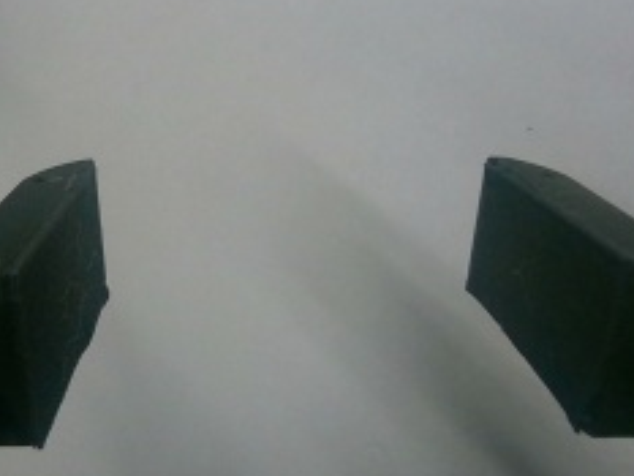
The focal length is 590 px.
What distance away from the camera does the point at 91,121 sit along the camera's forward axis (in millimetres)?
196

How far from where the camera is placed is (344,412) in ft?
0.441

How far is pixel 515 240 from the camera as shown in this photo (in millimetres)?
96

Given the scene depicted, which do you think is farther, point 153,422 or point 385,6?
point 385,6

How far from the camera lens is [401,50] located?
0.175 meters

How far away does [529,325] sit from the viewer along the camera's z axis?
0.094 meters

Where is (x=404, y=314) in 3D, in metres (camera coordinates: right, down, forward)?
(0.020, 0.017, 0.141)

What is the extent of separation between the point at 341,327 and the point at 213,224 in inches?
1.90

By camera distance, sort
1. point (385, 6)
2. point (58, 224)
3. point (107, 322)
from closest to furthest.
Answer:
point (58, 224) < point (107, 322) < point (385, 6)

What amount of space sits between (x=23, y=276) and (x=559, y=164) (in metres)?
0.125

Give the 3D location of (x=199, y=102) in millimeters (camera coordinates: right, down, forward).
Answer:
(-38, -44, 187)

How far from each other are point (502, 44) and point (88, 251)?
0.421 ft

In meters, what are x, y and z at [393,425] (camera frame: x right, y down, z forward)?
(0.016, 0.040, 0.130)

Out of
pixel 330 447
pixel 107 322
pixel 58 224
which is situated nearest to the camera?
pixel 58 224

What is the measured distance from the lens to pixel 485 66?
16.6cm

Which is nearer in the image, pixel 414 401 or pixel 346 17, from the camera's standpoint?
pixel 414 401

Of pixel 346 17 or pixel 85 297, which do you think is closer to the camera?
pixel 85 297

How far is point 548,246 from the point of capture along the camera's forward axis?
0.089 m

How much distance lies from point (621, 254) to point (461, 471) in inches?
2.59

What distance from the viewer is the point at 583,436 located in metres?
0.122

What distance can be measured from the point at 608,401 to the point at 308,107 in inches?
4.66

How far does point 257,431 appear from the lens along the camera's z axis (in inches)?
5.39

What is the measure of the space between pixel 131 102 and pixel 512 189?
5.60 inches
